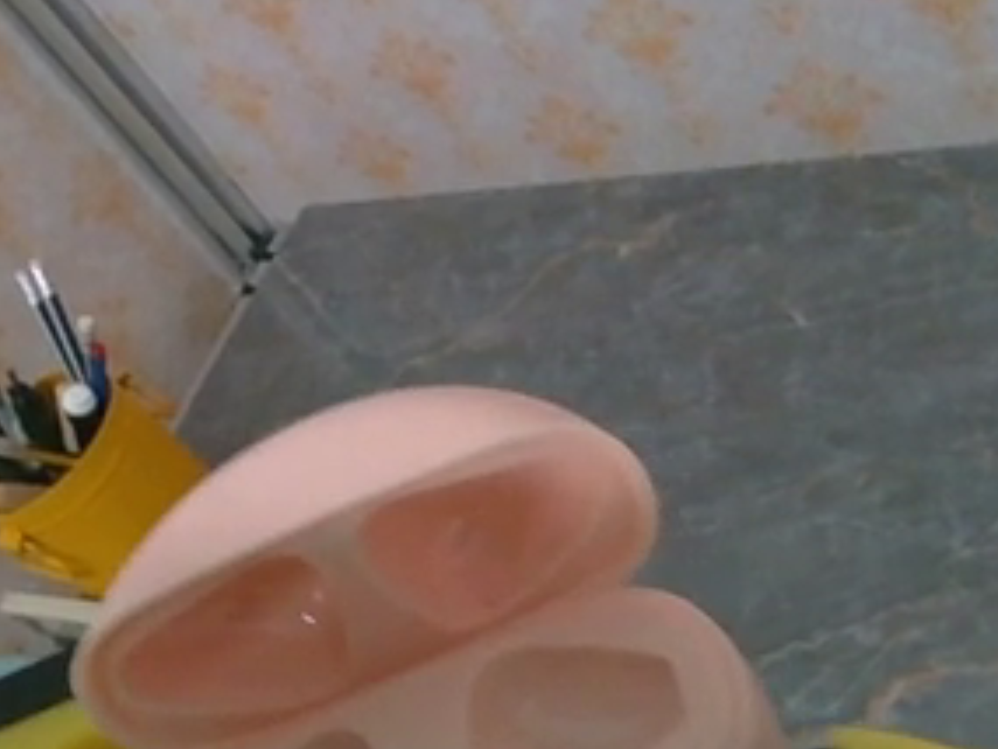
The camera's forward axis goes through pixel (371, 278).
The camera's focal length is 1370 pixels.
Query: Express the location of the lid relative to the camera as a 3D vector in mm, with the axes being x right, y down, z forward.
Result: (2, 18, 105)
